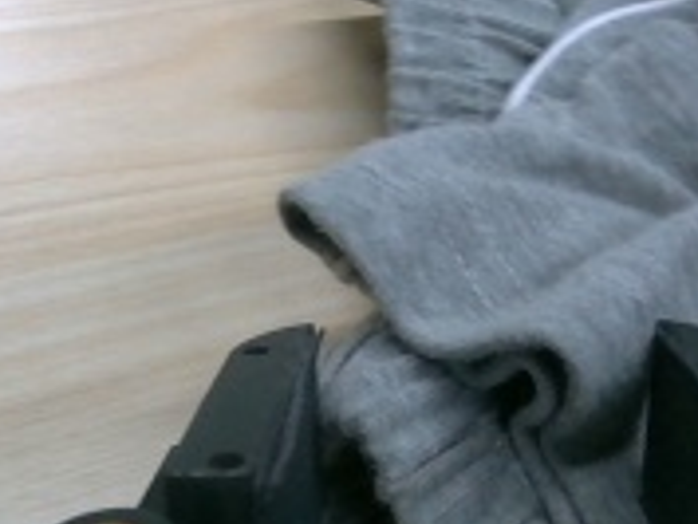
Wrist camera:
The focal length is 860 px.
How far from the camera would you say the surface at (9,325) is? Measure in inches.
That's 5.5 inches.

Checking: how far is the surface at (80,80) from my camera right now? Measure in inches.
Somewhere near 7.0 inches.

Estimate the real-world distance between the surface at (518,147) and the surface at (80,80). Measure in inches.
Close to 3.7 inches.

Distance from camera: which is greater, the surface at (518,147) or the surface at (392,411)?
Looks like the surface at (518,147).

How much is the distance from the surface at (490,419) to the surface at (392,411)? Measure in inches.
Straight line: 0.5 inches.

Give me the range from the camera to the surface at (490,486). Measure in inches.
It's 3.6 inches away.

